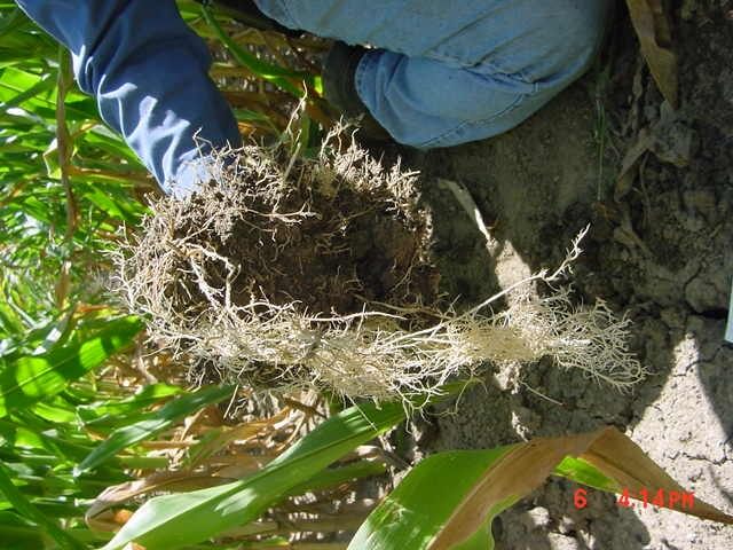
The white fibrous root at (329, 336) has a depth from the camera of 33 inches.
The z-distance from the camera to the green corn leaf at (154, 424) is 43 inches.
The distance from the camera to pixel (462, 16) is 35 inches.
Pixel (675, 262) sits 36 inches from the camera.
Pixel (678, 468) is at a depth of 35 inches.
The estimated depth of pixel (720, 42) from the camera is 35 inches.
